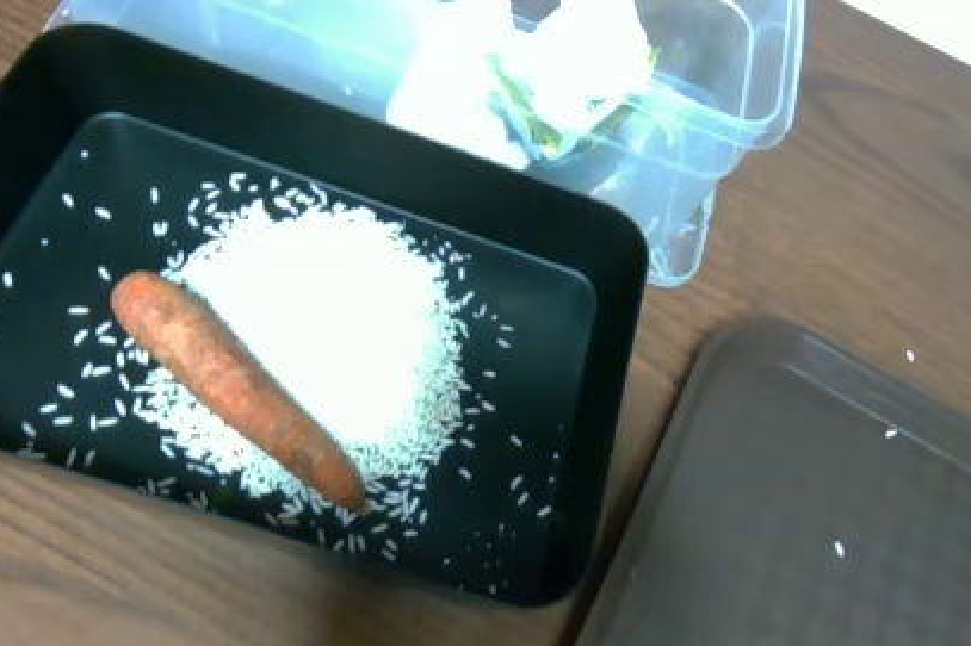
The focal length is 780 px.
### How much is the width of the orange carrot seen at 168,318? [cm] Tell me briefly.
2.4cm, roughly.

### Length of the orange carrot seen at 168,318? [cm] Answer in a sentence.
I'd say 12.5cm.

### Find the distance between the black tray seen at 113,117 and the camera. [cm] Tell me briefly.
About 35.7cm from the camera.

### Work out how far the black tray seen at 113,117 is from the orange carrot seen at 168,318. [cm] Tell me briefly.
Somewhere around 13.2cm.

